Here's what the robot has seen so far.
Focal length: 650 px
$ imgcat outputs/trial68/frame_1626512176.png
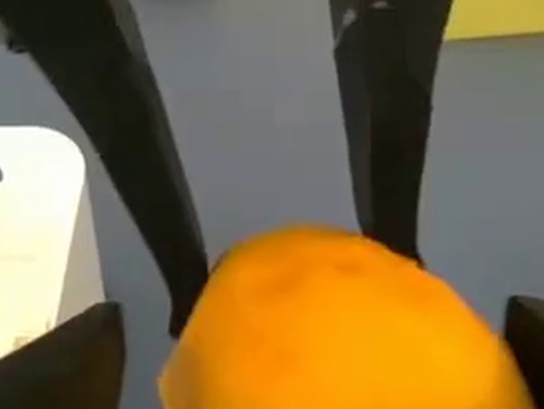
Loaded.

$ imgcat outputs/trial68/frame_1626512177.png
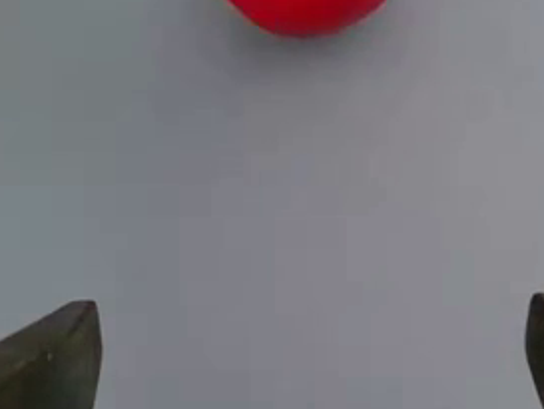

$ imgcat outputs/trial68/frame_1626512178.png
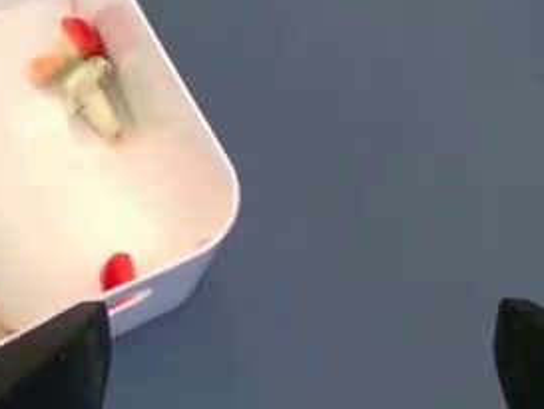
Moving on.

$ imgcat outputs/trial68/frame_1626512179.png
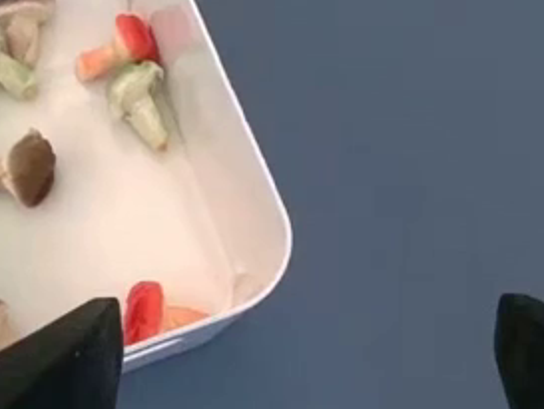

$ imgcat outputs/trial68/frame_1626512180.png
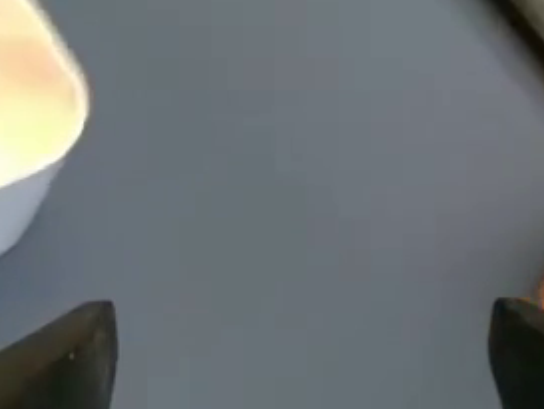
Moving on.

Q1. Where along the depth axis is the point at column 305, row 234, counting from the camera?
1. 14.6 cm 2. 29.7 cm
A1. 2.

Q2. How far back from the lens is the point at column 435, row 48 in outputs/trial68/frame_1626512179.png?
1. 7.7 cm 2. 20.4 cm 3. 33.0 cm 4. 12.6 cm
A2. 3.

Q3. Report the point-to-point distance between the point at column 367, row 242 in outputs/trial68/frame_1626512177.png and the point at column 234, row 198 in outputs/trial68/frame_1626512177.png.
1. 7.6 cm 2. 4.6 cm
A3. 2.

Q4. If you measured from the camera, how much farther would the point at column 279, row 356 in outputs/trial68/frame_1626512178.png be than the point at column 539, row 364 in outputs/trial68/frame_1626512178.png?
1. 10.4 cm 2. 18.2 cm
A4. 2.

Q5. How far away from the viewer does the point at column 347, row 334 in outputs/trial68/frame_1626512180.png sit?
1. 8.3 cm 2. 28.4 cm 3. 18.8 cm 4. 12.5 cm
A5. 2.

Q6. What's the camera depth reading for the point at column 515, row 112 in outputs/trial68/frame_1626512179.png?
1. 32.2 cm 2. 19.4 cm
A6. 1.

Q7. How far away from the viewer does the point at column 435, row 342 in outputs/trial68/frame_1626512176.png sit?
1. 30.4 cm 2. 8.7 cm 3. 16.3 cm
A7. 2.

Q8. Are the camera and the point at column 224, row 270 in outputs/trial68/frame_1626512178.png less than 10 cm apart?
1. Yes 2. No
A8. 2.

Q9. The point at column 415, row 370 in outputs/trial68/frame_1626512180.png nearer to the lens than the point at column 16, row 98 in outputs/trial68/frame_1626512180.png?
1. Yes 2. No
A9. 2.

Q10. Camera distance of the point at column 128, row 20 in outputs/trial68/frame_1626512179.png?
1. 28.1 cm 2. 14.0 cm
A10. 1.

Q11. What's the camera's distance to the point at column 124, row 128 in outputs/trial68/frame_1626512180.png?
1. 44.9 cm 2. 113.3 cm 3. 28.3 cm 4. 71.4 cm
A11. 3.

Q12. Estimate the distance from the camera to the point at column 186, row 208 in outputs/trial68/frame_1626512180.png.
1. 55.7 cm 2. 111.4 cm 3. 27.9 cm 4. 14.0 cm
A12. 3.

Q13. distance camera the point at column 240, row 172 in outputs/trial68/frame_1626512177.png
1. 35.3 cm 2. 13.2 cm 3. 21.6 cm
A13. 3.

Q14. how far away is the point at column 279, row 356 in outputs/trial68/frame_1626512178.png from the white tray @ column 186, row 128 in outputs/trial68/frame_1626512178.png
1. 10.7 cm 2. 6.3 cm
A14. 1.

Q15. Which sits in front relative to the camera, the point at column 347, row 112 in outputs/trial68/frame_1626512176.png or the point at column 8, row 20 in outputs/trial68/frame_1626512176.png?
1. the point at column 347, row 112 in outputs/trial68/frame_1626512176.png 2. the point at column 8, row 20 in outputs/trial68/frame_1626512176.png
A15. 2.

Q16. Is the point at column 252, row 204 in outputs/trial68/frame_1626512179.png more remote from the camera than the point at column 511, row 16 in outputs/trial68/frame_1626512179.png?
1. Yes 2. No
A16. 2.

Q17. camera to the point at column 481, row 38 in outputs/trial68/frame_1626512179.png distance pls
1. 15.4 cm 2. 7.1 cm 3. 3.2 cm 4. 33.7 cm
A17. 4.

